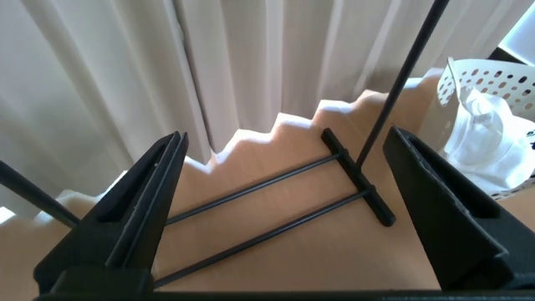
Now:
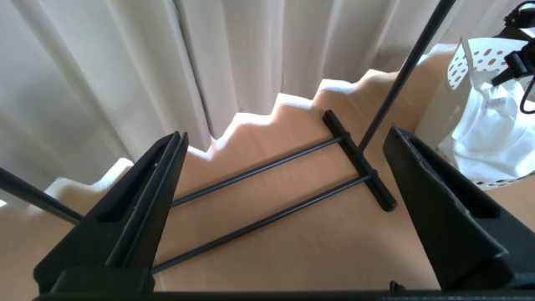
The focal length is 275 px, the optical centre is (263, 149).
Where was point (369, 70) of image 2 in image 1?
[365, 90]
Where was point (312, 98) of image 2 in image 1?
[311, 117]
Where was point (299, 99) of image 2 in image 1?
[298, 118]
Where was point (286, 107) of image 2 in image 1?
[285, 126]
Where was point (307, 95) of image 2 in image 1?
[306, 115]
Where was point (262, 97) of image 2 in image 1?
[262, 113]
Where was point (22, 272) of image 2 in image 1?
[23, 287]
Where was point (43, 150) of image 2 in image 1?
[52, 165]
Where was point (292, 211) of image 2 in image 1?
[292, 225]
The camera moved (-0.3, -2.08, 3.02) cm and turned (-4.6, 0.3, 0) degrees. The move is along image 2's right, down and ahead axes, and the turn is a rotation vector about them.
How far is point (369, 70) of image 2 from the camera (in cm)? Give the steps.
Match in image 1: (365, 90)
Lens distortion: small
Without the rotation = (365, 90) rotated by (4.6, -0.3, 0) degrees = (365, 67)
Parallax in x = 365 − 369 = -4 px, too small to triangulate
Estimated depth ≈ 114.9 cm
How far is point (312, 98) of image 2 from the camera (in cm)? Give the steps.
Match in image 1: (311, 117)
Lens distortion: small
Without the rotation = (311, 117) rotated by (4.6, -0.3, 0) degrees = (310, 94)
Parallax in y = 94 − 98 = -4 px, too small to triangulate
Estimated depth ≈ 103.6 cm
